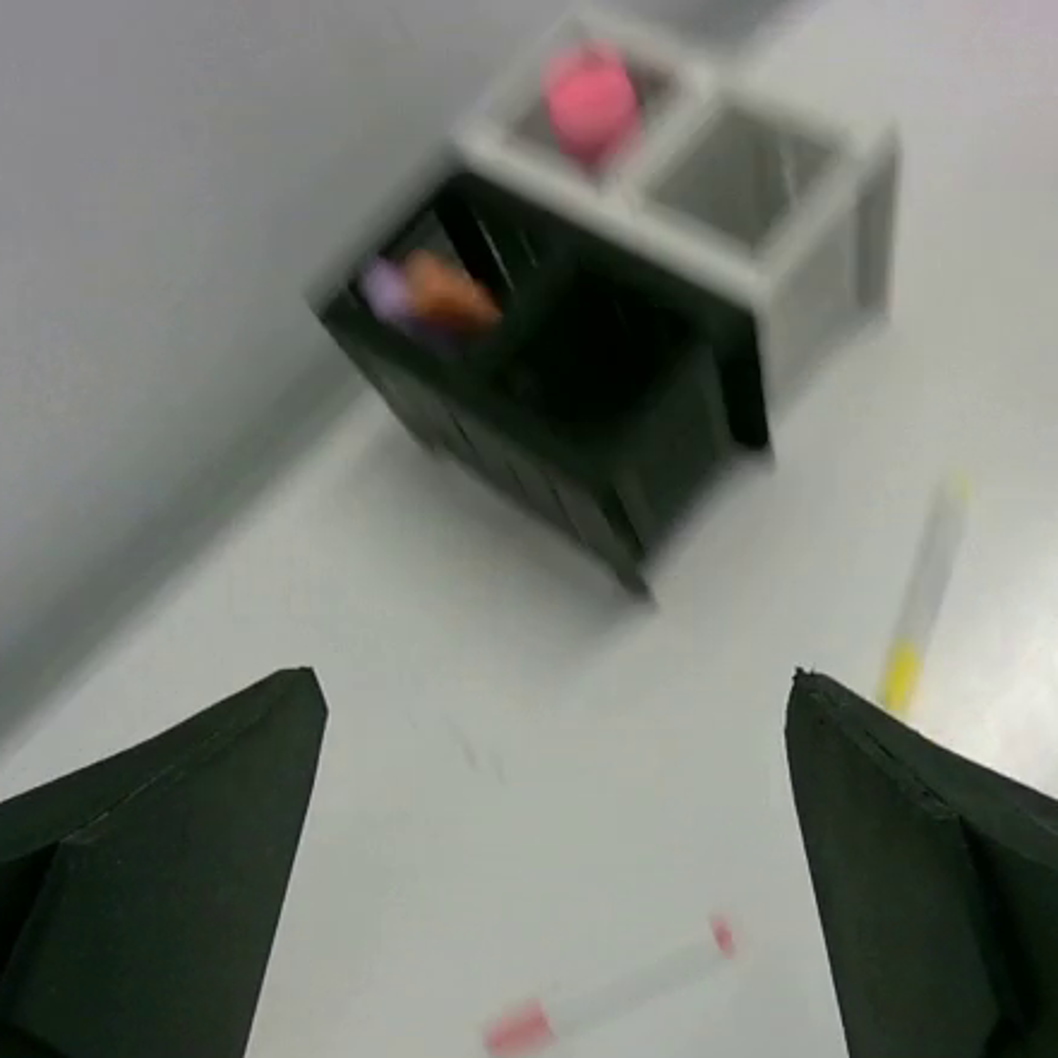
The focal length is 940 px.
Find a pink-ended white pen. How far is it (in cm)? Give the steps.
Location: (555, 1018)
Edge pixels: (488, 1047), (733, 936)
Size in the image = sqrt((733 - 488)^2 + (1047 - 936)^2) = 269 px
True size ≈ 12.4 cm
Distance from the camera = focal length * true size / size in the image = 940 * 12.4 / 269 = 43.3 cm
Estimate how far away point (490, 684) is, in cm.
49.7
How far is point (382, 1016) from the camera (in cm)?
44.8
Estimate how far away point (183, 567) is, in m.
0.592
